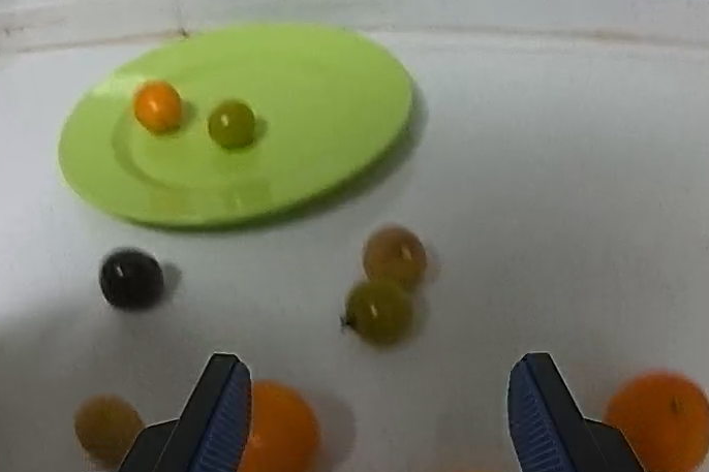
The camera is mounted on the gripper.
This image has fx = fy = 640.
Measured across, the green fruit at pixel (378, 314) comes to 0.028 meters.
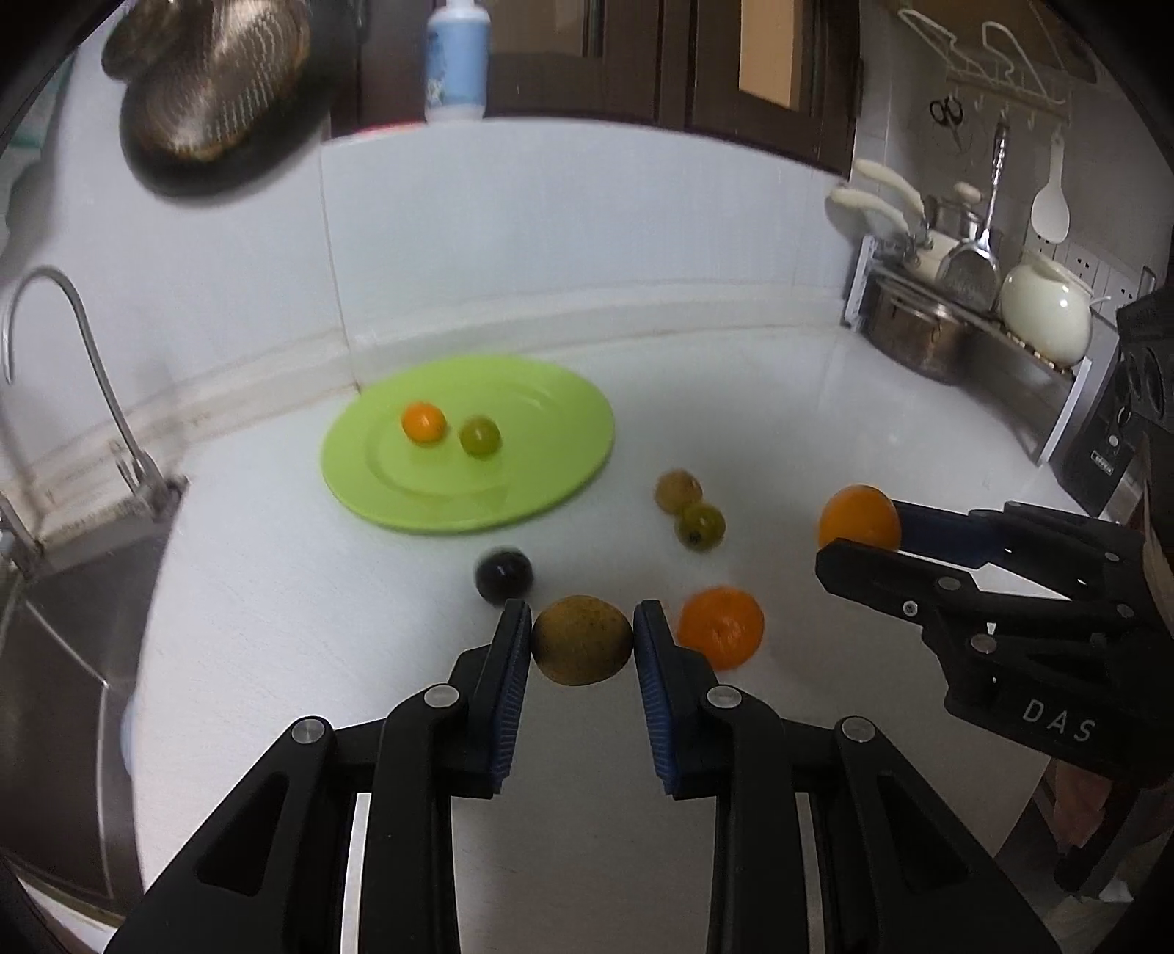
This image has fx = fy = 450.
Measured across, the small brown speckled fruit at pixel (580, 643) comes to 0.026 meters.
